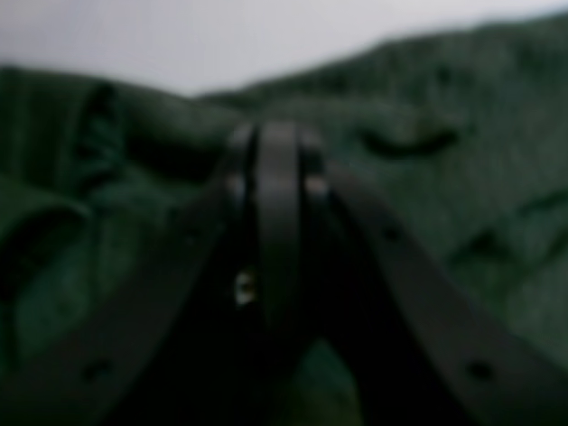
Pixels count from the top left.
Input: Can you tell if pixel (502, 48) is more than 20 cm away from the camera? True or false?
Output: false
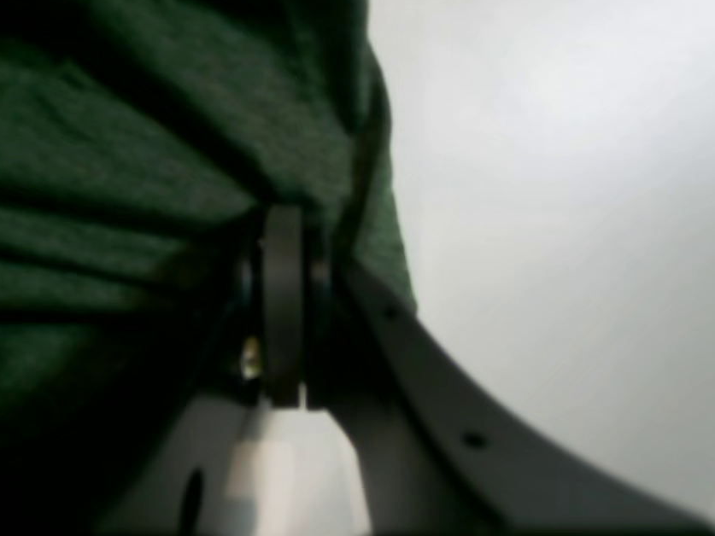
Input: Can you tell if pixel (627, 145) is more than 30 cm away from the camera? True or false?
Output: false
